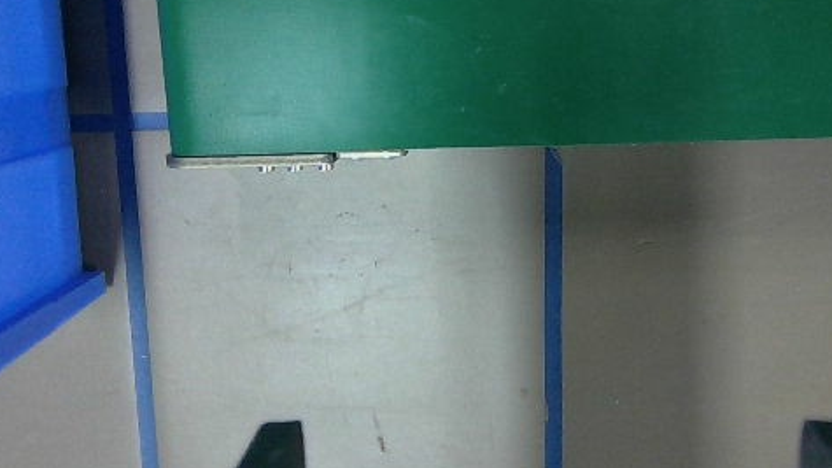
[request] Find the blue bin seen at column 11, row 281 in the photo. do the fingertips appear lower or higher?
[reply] The fingertips are lower in the photo.
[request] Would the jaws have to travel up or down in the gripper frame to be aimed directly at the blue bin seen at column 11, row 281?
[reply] It's down.
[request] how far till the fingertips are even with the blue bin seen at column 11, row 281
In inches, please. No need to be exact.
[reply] 9 inches.
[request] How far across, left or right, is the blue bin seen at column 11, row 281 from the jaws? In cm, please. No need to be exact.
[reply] That's 25 centimeters left.
